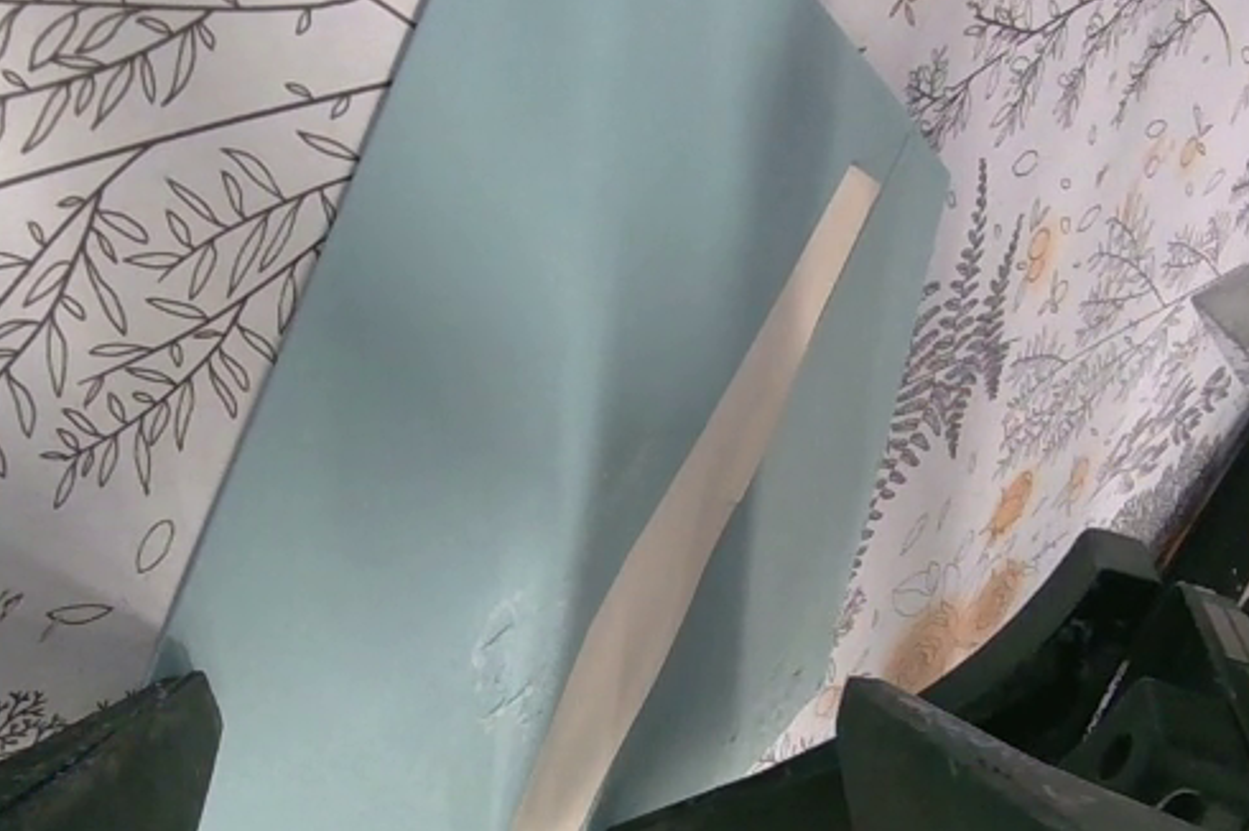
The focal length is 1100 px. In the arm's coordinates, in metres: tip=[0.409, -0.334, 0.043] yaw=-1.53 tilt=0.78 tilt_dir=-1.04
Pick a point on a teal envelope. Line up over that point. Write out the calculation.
Teal envelope: pixel (638, 103)
Going straight down, the gripper lands at: (380, 607)
Error right in the picture ≈ 0.050 m
Error up in the picture ≈ 0.068 m
Picture right, in the arm's axes = (cos(yaw), sin(yaw)) = (cos(-1.53), sin(-1.53)) = (0.041, -0.999)
Picture up, in the arm's axes = (-sin(yaw), cos(yaw)) = (0.999, 0.041)
Move = error right * picture right + error up * picture up = 0.050 * (0.041, -0.999) + 0.068 * (0.999, 0.041) = (0.070, -0.047) m
Goal = tip + move = (0.409, -0.334) + (0.070, -0.047) = (0.479, -0.381) m
Distance to move = sqrt(0.070^2 + (-0.047)^2) = 0.084 m
Lined up to begin with (within 0.02 m)? 0.084 >= 0.02, so no
